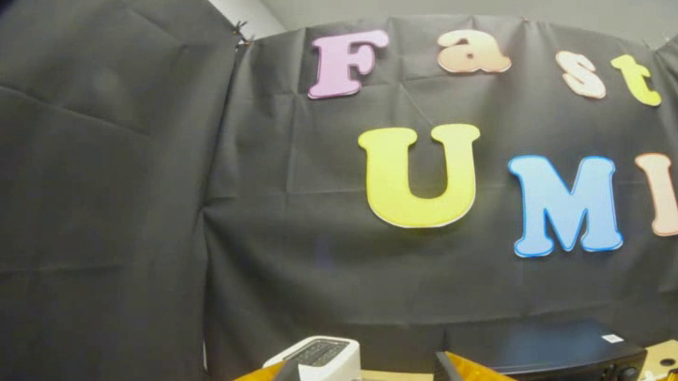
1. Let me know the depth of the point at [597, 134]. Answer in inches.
29.3 inches
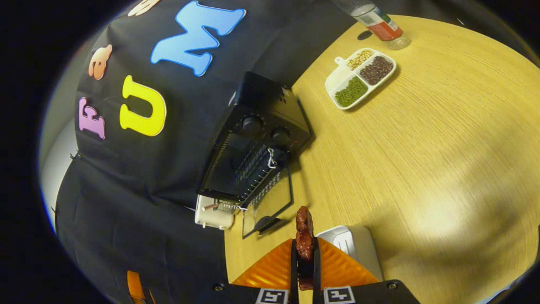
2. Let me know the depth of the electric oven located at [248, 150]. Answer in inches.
22.0 inches
